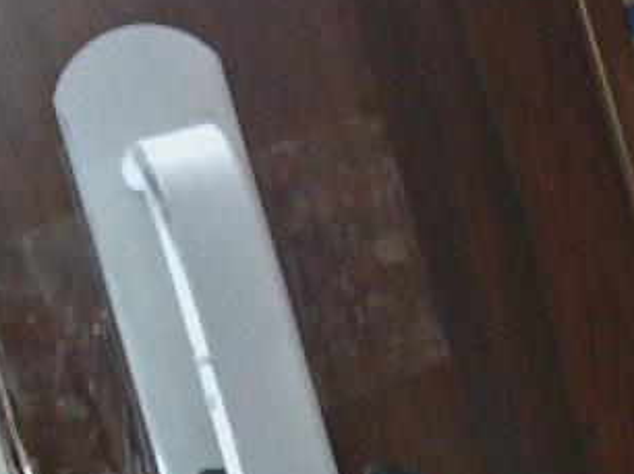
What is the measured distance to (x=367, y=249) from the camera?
0.18 m

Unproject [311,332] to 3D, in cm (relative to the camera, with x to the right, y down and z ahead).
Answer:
(-0.1, 1.8, 18.0)

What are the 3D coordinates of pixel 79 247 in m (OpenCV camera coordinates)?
(-0.041, 0.002, 0.166)

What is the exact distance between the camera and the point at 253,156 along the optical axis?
17.7 centimetres

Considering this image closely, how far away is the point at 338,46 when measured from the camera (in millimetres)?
183

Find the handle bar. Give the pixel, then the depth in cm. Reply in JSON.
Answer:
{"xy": [212, 359], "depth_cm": 13.5}

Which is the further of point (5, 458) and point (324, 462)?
point (5, 458)

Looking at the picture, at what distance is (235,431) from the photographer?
0.14m

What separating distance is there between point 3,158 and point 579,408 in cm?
18.8

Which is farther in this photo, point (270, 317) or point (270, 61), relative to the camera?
point (270, 61)

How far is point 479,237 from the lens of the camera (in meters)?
0.28

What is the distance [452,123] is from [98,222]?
0.481ft

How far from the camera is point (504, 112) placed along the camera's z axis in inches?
11.26

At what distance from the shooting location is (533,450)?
0.28m

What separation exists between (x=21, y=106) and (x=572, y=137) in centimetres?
17.8

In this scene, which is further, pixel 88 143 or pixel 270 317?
pixel 88 143

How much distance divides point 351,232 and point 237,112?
0.03 metres

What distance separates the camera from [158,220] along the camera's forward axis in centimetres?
13.7
